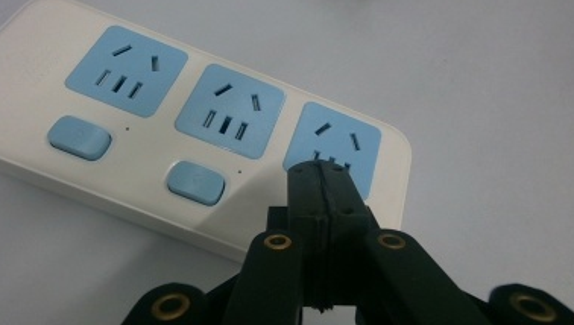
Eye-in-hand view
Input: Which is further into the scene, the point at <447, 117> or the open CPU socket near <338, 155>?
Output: No open CPU socket in view, so I can't say.
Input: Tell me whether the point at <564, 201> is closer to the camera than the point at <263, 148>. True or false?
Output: false
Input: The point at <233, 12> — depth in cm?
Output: 18.7 cm
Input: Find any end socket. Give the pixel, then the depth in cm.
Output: <334, 146>, 12.9 cm
